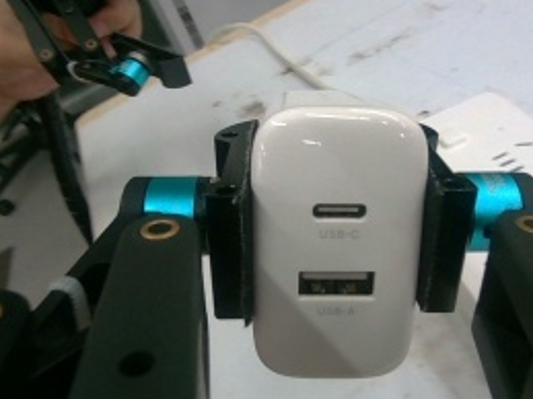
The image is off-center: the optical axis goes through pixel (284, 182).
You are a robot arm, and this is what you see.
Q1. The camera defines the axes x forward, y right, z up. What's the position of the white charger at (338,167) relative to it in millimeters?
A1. [86, 10, 3]

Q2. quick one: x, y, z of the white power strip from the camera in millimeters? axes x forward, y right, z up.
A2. [237, 111, 23]

